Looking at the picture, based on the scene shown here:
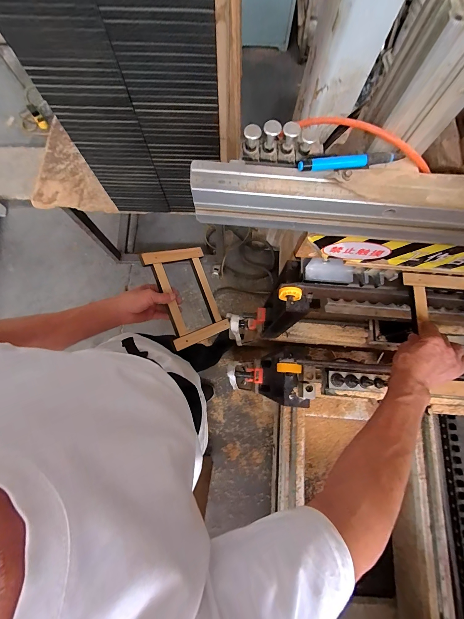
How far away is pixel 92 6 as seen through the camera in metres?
0.42

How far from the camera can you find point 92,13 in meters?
0.43

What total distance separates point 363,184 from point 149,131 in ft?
1.87

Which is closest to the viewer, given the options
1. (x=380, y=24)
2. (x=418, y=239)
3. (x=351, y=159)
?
(x=351, y=159)

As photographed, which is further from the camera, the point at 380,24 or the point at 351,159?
the point at 380,24

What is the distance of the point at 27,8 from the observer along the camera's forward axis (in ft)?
1.39

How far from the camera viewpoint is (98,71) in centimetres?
50.7

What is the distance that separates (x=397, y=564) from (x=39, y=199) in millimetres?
2260

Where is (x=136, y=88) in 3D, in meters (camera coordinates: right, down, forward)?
(-0.200, -0.461, 0.538)

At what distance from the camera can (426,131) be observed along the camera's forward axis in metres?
0.28

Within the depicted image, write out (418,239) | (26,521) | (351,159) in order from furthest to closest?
(418,239) → (351,159) → (26,521)

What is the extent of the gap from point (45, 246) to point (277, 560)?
7.355 ft

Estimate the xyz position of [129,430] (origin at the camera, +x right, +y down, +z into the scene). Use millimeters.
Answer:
(-99, 117, 249)

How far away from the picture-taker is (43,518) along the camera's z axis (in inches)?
5.69

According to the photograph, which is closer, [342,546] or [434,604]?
[342,546]

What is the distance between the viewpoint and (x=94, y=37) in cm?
45.8

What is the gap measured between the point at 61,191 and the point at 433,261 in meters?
1.20

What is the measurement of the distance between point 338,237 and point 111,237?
1.64m

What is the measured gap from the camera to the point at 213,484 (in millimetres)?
1357

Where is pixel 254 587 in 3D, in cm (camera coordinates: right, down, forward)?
(1.8, 22.4, 20.8)

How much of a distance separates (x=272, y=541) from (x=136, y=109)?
0.80 m

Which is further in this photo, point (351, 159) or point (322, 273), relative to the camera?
point (322, 273)

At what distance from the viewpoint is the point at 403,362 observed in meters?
0.43
